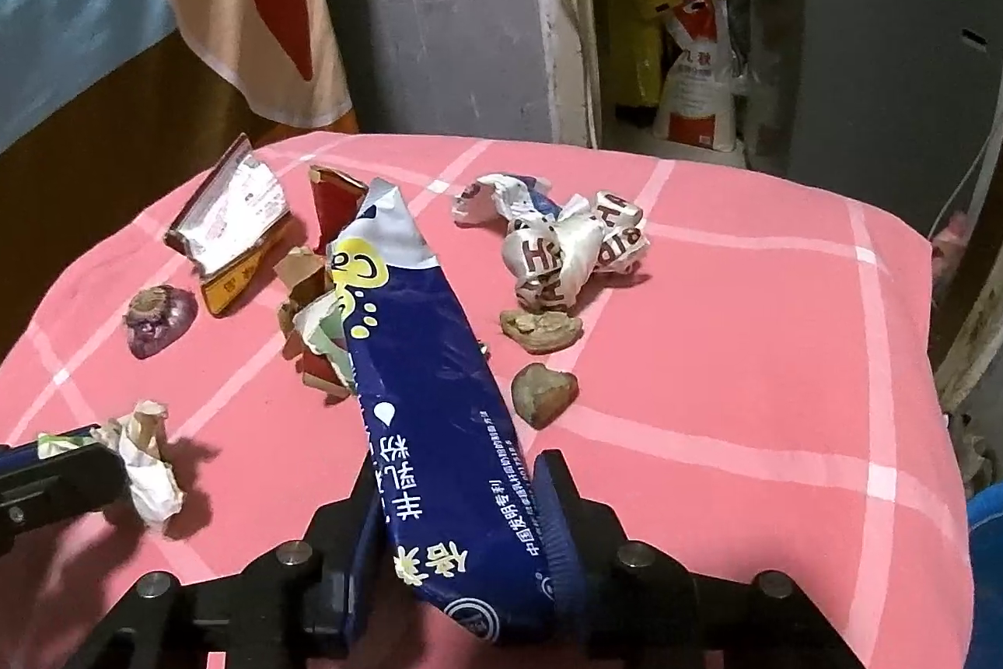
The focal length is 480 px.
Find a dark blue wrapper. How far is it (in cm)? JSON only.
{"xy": [456, 492], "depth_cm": 10.0}
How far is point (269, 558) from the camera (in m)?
0.075
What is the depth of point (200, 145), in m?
0.356
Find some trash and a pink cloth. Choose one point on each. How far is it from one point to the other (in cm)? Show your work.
Trash: at (542, 390), depth ~ 13.5 cm
Pink cloth: at (754, 418), depth ~ 11.5 cm
Offset across the image ~ 6.0 cm
Depth offset = 13.5 - 11.5 = 2.0 cm
Straight-line distance = sqrt(offset across the image**2 + depth offset**2) = sqrt(6.0**2 + 2.0**2) = 6.3 cm
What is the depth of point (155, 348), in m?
0.191
